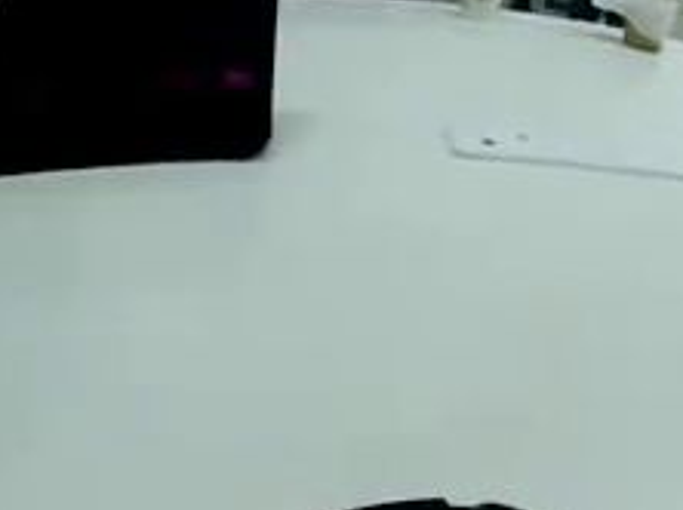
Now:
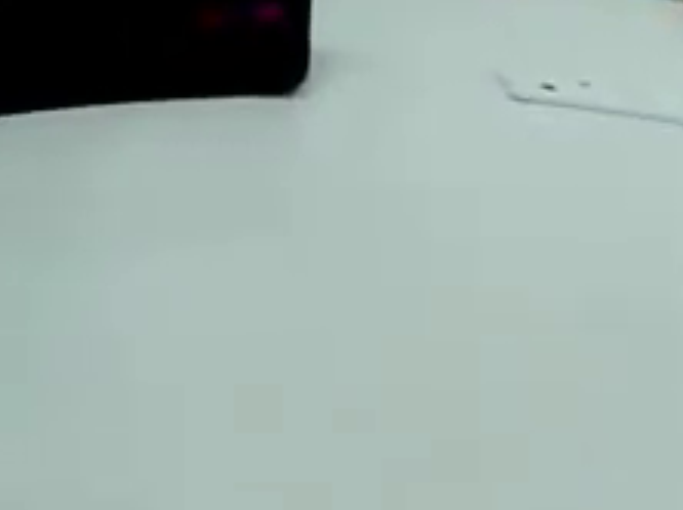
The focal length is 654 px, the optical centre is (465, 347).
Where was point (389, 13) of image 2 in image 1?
[344, 70]
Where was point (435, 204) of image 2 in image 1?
[391, 257]
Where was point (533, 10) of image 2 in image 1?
[478, 60]
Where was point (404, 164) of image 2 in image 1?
[362, 221]
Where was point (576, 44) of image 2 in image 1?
[517, 94]
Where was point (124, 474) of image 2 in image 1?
[142, 498]
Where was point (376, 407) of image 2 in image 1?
[350, 435]
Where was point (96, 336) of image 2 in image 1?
[105, 382]
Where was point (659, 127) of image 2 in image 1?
[593, 173]
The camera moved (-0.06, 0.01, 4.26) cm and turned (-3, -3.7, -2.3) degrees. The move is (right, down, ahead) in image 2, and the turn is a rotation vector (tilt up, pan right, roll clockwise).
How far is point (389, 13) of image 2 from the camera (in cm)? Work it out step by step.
In image 1: (344, 70)
Lens distortion: too large to triangulate
Estimated depth ≈ 53.4 cm
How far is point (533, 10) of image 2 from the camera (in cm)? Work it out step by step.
In image 1: (478, 60)
Lens distortion: too large to triangulate
Estimated depth ≈ 61.1 cm
